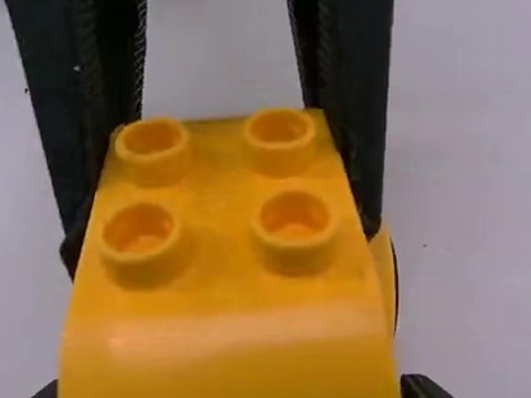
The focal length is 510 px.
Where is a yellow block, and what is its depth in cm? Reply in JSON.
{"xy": [231, 394], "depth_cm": 5.3}
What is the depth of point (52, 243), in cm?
14.5
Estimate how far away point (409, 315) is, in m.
0.123
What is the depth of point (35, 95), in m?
0.070
